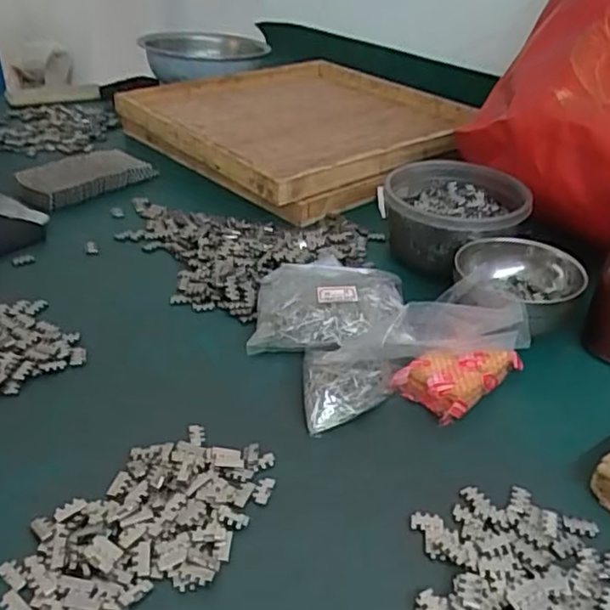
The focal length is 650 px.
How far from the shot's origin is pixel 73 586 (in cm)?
35.2

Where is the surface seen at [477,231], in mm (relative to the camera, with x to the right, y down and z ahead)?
(162, -69, 606)

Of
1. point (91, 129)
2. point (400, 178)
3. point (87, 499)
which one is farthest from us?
point (91, 129)

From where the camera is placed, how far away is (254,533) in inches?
15.52

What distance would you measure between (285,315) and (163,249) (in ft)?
0.73

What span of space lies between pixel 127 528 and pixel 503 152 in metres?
0.54

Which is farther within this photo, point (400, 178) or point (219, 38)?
point (219, 38)

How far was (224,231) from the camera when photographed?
694 millimetres

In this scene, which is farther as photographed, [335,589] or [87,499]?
[87,499]

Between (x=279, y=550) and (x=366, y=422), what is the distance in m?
0.13

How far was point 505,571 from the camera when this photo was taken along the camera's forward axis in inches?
14.56

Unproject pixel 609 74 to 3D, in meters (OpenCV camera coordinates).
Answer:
(0.303, -0.230, 0.645)

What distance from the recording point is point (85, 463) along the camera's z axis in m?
0.45

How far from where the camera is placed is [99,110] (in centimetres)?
109.4

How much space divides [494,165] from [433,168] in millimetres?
69

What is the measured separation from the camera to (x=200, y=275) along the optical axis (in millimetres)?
649

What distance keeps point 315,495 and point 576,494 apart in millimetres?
169

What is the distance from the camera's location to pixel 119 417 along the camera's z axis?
0.50m

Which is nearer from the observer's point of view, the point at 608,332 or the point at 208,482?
the point at 208,482

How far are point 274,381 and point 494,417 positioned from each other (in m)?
0.17

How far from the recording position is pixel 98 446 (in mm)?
468

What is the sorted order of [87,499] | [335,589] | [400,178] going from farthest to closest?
[400,178] > [87,499] > [335,589]

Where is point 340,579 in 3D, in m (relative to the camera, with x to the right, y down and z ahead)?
(0.020, 0.158, 0.373)
